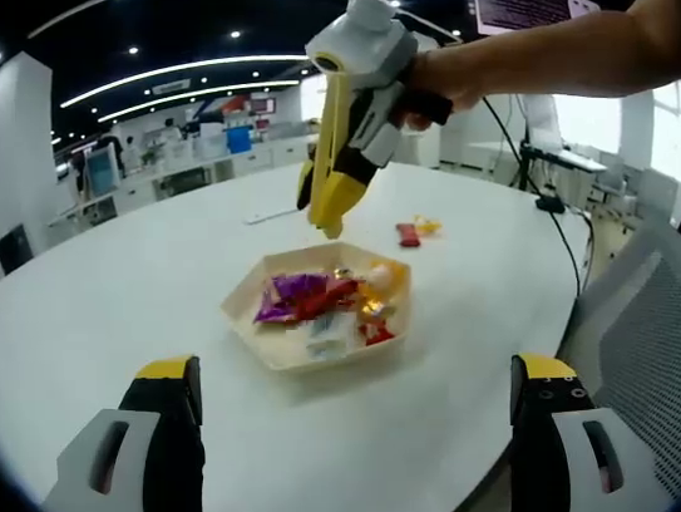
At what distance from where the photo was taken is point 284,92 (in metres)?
5.136

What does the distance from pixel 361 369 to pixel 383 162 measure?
0.585ft

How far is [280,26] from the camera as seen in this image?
3.213m

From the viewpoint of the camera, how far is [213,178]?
2898mm

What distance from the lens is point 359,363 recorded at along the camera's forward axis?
231 millimetres

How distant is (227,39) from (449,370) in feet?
17.542

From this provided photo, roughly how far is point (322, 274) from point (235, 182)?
828 millimetres

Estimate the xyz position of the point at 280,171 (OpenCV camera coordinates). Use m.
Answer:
(-0.262, -0.361, 1.081)

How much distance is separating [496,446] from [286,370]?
0.590ft

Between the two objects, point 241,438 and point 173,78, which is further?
point 173,78

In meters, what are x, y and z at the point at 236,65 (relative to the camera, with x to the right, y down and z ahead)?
(-2.450, -4.262, 4.544)

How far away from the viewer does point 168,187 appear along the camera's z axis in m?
2.715

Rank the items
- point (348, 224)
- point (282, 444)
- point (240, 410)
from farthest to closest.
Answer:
1. point (348, 224)
2. point (240, 410)
3. point (282, 444)

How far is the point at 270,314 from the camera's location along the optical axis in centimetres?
27.0

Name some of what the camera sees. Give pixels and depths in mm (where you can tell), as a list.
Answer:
- purple packet (281, 298): 287 mm
- grey mesh chair (647, 353)
- red snack bar (325, 295): 283 mm
- white round table (108, 303)
- cream hexagonal tray (250, 319): 282 mm

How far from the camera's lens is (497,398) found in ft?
0.565

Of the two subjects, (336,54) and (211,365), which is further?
(211,365)

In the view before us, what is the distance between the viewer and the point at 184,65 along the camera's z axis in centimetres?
340.4
